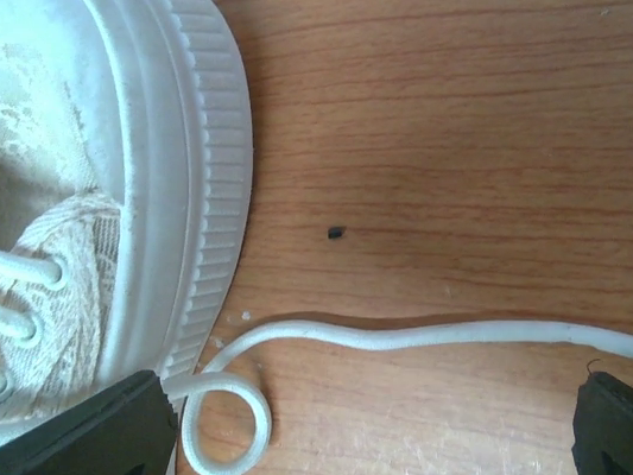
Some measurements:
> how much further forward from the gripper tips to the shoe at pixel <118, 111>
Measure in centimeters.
4.1
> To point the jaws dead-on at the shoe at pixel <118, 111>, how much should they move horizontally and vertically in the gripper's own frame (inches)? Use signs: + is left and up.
2.4, 2.0
